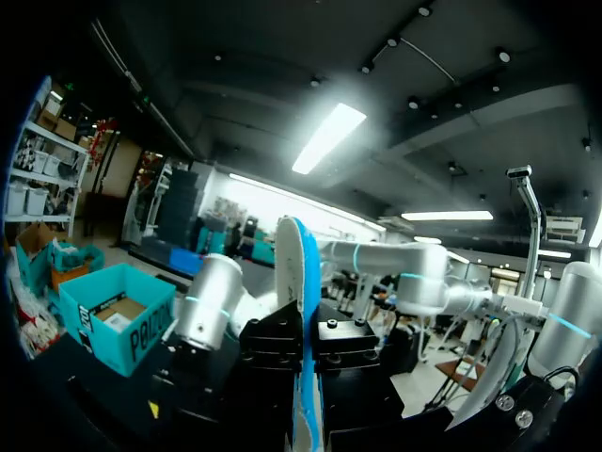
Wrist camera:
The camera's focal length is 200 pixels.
What is the true 3D distance from the spot at <398, 104> to the spot at <403, 358>?
(1) 2.66 meters
(2) 5.86 meters
(1) 2.66 meters

What is the true 3D distance from the spot at <153, 247> to the spot at <279, 101>?
(1) 2.23 meters
(2) 1.35 meters
(1) 2.23 meters

What is the true 3D distance from the spot at <351, 146> to the spot at <252, 277>?
(1) 2.37 meters
(2) 3.40 meters
(3) 1.65 meters
(1) 2.37 meters

Which lies at the greater depth: the spot at <403, 358> or the spot at <383, 152>?
(1) the spot at <403, 358>
(2) the spot at <383, 152>
(2) the spot at <383, 152>

what depth is the spot at <398, 104> at
(1) 0.92 meters
(2) 1.75 meters
(2) 1.75 meters

Which is nearer in depth, the spot at <153, 247> or the spot at <252, 277>?
(1) the spot at <153, 247>
(2) the spot at <252, 277>
(1) the spot at <153, 247>

